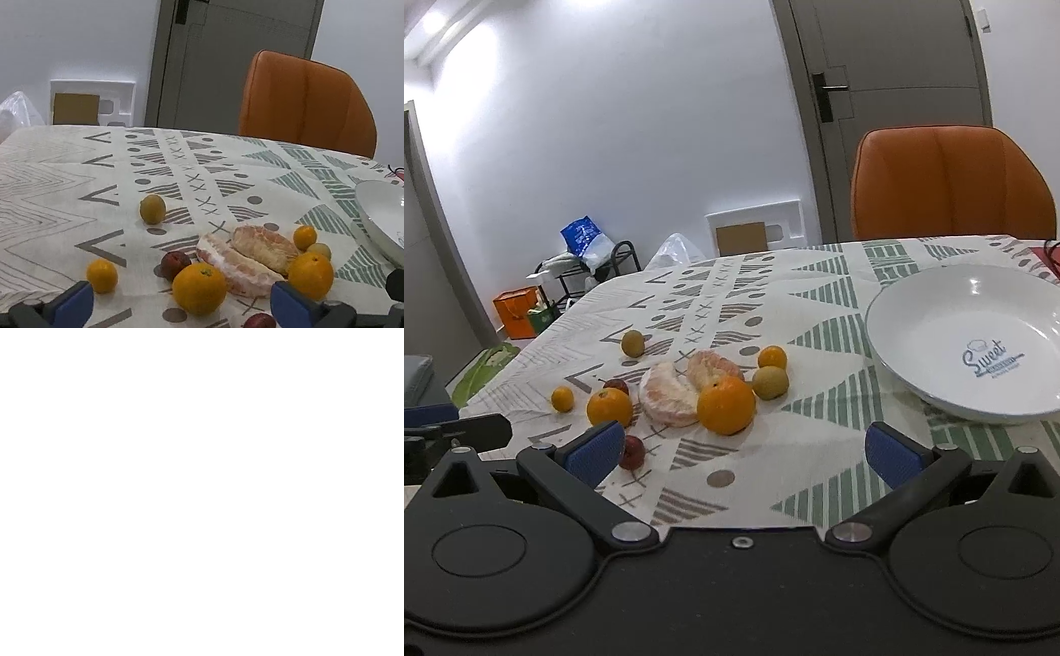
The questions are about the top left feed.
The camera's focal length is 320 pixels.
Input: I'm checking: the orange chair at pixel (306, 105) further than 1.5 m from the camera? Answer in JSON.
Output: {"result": false}
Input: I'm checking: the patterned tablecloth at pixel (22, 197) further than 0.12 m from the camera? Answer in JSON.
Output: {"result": true}
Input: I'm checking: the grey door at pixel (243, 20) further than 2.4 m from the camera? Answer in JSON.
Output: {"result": false}
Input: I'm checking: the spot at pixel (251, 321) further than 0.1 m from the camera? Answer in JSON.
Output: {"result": true}
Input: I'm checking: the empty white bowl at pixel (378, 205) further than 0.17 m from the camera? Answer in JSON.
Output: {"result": true}
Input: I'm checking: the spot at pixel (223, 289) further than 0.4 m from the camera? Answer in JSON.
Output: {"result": false}
